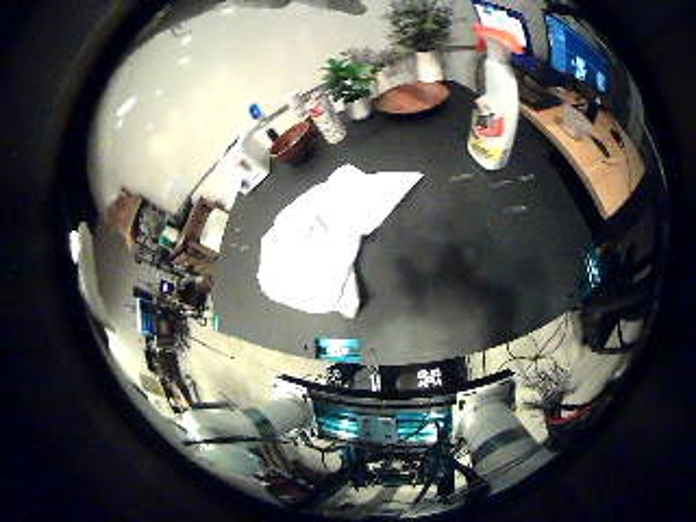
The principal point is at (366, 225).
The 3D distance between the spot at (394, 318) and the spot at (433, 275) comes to 10.0 centimetres.
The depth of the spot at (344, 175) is 39.8 centimetres.
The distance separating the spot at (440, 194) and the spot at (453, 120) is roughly 28.3 centimetres.
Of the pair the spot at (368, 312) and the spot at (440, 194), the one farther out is the spot at (440, 194).
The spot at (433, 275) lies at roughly 26.1 centimetres from the camera.
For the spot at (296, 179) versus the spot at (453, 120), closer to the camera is the spot at (453, 120).
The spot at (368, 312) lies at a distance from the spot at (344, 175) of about 31.2 centimetres.
